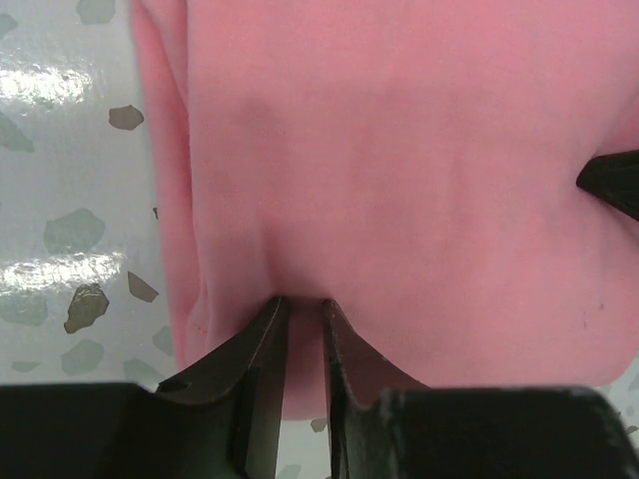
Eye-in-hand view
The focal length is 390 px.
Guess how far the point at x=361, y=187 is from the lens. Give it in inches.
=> 5.6 in.
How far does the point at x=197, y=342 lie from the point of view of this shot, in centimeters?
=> 14.6 cm.
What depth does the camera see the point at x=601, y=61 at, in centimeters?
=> 15.9 cm.
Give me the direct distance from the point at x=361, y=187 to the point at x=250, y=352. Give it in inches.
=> 3.0 in.
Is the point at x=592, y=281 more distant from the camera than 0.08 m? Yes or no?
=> Yes.
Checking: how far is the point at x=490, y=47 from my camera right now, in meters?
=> 0.143 m.
